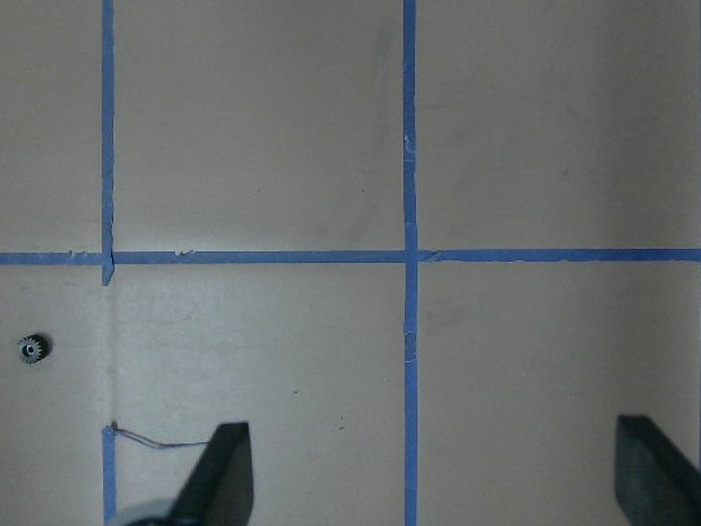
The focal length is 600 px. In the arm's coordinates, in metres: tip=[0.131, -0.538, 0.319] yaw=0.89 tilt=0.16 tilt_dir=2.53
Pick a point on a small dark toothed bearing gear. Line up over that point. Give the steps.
Small dark toothed bearing gear: at (35, 346)
Spot straight below the gripper: (407, 307)
Gap right in the image ≈ -0.300 m
Gap up in the image ≈ -0.024 m
Image right, in the arm's axes = (cos(yaw), sin(yaw)) = (cos(0.89), sin(0.89)) = (0.629, 0.777)
Image up, in the arm's axes = (-sin(yaw), cos(yaw)) = (-0.777, 0.629)
Move = gap right · image right + gap up · image up = -0.300 · (0.629, 0.777) + (-0.024) · (-0.777, 0.629) = (-0.170, -0.248) m
Target = tip + move = (0.131, -0.538) + (-0.170, -0.248) = (-0.039, -0.786) m
Distance to move = √((-0.170)² + (-0.248)²) = 0.301 m
Lined up to begin with (within 0.02 m)? 0.301 ≥ 0.02, so no
